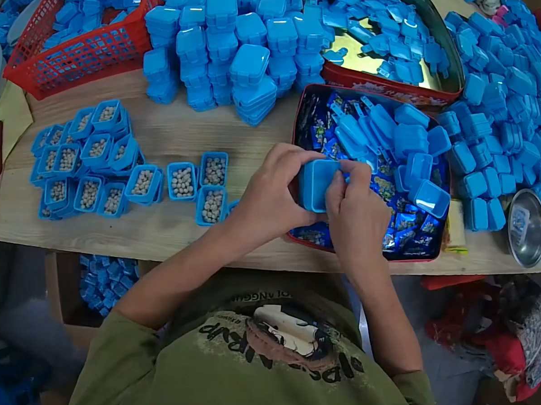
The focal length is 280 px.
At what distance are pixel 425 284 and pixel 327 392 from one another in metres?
0.689

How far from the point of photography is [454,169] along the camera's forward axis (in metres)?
0.440

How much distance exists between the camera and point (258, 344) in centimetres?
25.0

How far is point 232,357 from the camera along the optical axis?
0.228 m

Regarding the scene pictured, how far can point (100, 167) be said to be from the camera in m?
0.382

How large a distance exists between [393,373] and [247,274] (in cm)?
26.3

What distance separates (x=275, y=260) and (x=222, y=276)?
0.301 ft

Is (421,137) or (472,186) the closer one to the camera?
(421,137)

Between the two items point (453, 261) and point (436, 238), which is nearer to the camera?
point (436, 238)

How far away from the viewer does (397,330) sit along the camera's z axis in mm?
297

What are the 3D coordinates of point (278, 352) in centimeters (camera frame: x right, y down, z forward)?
(0.8, 14.6, 24.0)

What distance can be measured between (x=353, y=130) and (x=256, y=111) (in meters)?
0.150

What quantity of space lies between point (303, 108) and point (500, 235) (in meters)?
0.470

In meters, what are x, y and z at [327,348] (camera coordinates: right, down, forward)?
(0.060, 0.151, 0.255)

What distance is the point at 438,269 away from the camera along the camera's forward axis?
414 millimetres

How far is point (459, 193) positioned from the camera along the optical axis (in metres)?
0.424

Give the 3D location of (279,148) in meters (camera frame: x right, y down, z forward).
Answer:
(0.010, -0.061, 0.306)

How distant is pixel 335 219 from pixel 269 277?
0.535ft

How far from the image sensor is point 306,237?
1.313ft

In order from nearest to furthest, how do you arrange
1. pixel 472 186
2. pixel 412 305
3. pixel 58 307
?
pixel 472 186 < pixel 58 307 < pixel 412 305

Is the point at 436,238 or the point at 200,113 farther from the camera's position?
the point at 200,113

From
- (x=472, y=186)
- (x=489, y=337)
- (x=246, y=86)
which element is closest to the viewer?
(x=246, y=86)

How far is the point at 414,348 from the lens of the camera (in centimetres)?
30.4
